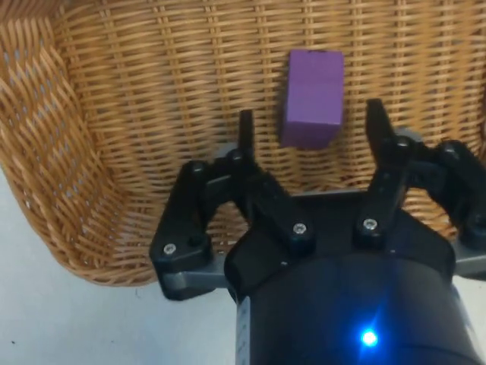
> Give the true size of the purple block along its longest axis. Use m.
0.06
> gripper aperture needed for the purple block? Use m.
0.03
